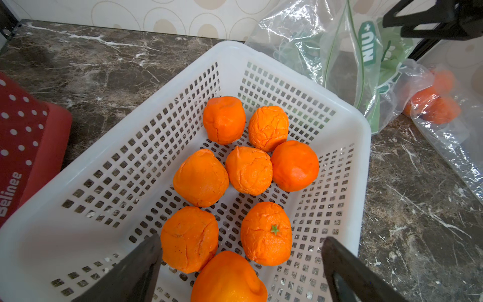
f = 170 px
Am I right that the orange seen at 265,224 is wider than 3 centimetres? yes
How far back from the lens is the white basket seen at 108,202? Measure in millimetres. 188 millimetres
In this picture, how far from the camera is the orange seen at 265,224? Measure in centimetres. 20.1 centimetres
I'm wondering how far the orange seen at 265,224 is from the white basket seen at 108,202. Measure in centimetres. 18.0 centimetres
